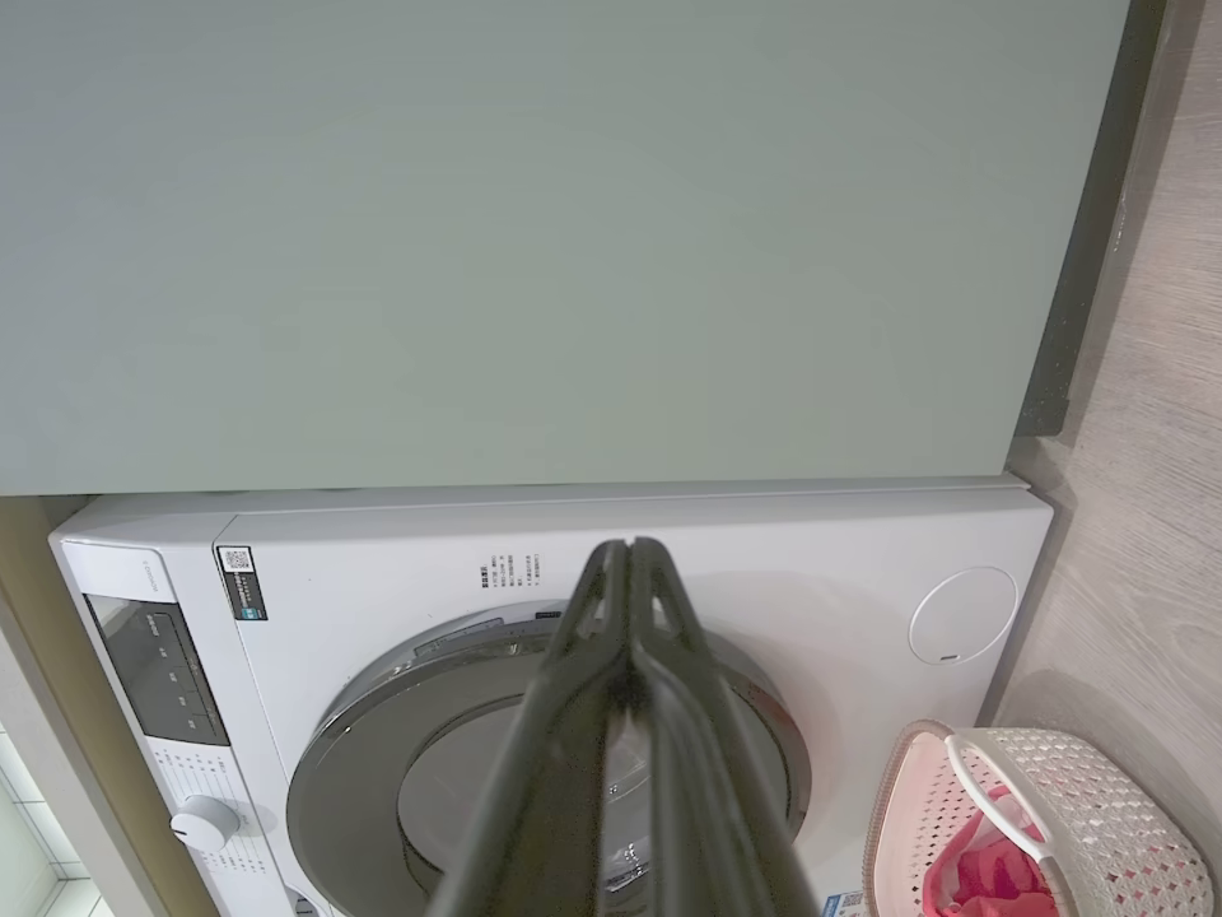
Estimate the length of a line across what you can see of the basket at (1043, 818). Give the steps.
Real size ≈ 26.2 cm
Endpoints: (872, 818), (1167, 818)
Size in pixels = 1167 - 872 = 295 px
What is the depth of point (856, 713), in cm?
64.1
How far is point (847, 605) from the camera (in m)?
0.58
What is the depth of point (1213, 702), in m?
0.46
